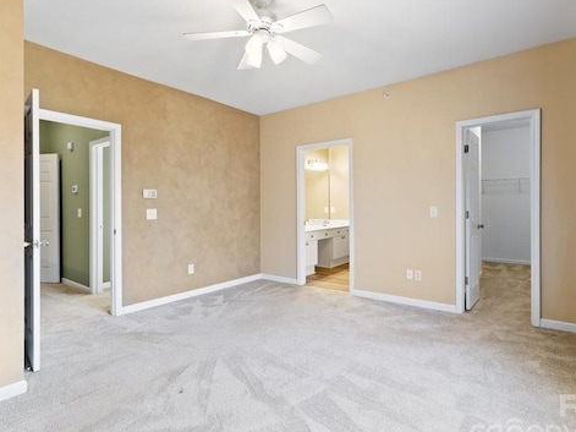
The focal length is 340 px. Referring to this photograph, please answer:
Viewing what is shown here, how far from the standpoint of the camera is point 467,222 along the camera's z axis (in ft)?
12.4

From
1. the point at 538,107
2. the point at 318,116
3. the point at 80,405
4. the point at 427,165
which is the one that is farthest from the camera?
the point at 318,116

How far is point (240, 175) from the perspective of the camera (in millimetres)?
5236

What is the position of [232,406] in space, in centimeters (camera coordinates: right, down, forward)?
(-33, 115, 207)

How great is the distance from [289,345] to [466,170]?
2.74 meters

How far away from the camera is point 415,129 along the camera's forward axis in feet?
13.0

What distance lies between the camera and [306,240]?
5.47m

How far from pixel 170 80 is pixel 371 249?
3.26 meters

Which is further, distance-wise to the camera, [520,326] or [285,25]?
[520,326]

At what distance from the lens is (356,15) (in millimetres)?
2609

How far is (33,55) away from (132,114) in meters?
1.01

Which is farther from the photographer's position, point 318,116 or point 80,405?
point 318,116

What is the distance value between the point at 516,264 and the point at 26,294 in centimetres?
748

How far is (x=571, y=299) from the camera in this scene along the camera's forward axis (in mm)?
3106

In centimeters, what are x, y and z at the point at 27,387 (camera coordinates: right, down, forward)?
(-174, 114, 233)

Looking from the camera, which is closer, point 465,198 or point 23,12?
point 23,12

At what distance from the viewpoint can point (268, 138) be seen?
5.46 m

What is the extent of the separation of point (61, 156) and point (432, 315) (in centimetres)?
589

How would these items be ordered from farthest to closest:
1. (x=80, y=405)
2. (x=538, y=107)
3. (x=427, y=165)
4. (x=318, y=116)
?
(x=318, y=116)
(x=427, y=165)
(x=538, y=107)
(x=80, y=405)

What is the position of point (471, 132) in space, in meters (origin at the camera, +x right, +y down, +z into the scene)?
(2.23, -1.02, 4.00)

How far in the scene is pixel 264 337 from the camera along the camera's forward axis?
10.3 feet

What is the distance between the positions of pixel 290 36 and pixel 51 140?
4.79 m

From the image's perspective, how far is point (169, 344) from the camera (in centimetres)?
302
